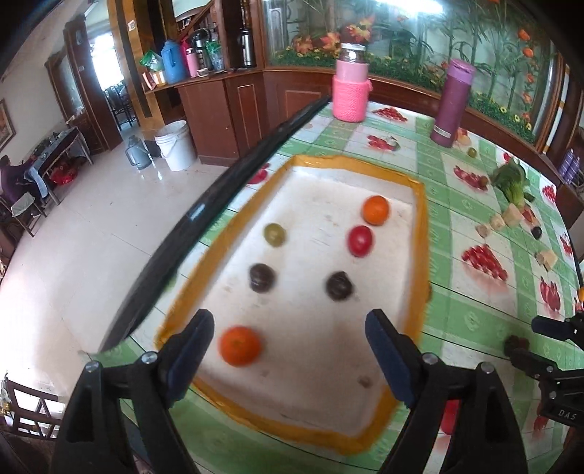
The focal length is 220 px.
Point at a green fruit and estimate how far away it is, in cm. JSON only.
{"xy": [275, 234], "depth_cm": 23.1}
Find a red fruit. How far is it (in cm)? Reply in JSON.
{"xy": [360, 240], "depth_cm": 21.7}
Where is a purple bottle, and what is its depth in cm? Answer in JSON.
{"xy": [452, 104], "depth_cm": 30.0}
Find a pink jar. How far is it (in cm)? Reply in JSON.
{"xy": [349, 91], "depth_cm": 36.5}
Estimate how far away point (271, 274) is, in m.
0.209
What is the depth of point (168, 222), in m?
1.323
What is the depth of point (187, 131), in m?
1.455
